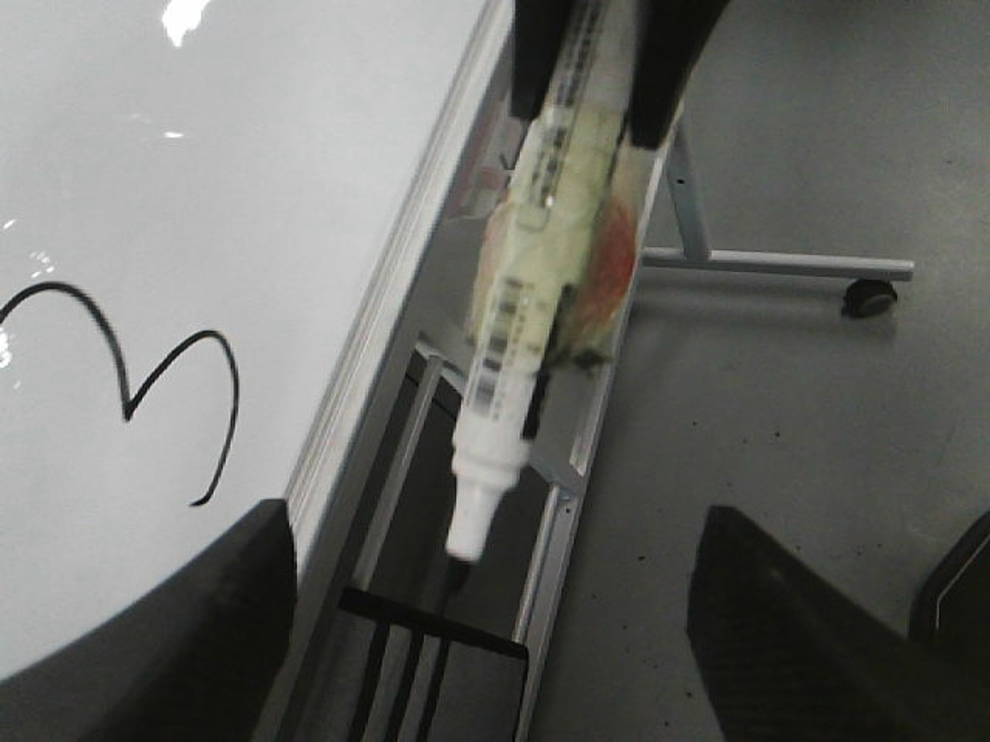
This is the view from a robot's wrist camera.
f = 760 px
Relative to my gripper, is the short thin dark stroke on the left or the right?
left
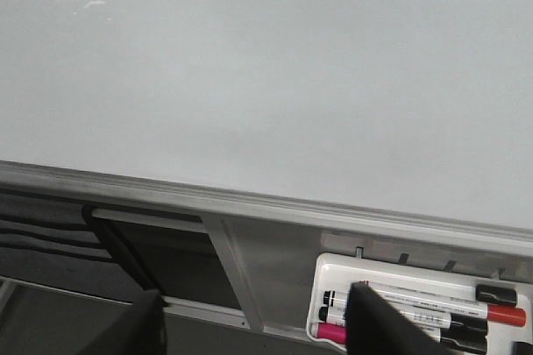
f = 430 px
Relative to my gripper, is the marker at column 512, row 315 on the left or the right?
right
